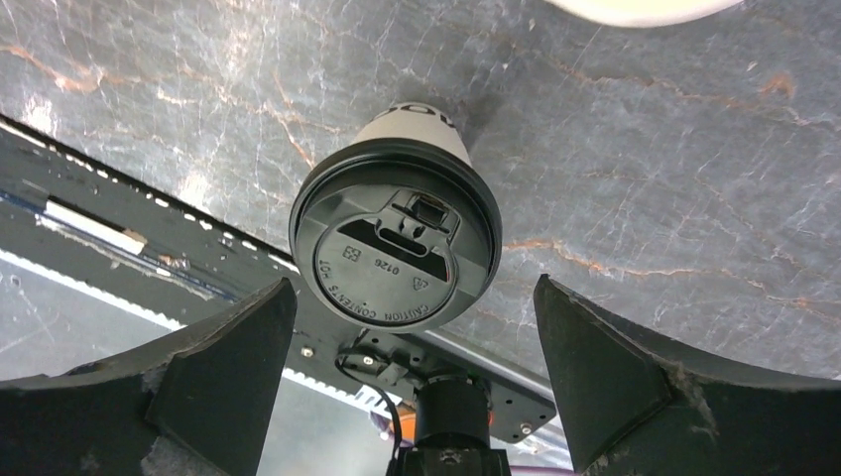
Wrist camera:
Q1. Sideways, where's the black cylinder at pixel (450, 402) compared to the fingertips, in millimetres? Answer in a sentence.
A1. The lateral offset of the black cylinder at pixel (450, 402) from the gripper fingertips is 28 millimetres right.

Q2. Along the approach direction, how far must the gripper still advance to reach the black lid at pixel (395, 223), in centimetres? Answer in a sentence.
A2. The forward distance from the fingertips along the gripper's pointing direction to the black lid at pixel (395, 223) is 2.6 centimetres.

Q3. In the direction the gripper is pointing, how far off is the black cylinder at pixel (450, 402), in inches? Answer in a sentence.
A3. To be level with the black cylinder at pixel (450, 402), the gripper must still advance 1.4 inches.

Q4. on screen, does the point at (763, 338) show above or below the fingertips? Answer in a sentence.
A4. The point at (763, 338) appears below the fingertips in the frame.

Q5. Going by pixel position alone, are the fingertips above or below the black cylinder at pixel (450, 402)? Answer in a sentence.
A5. In the picture, the fingertips are above the black cylinder at pixel (450, 402).

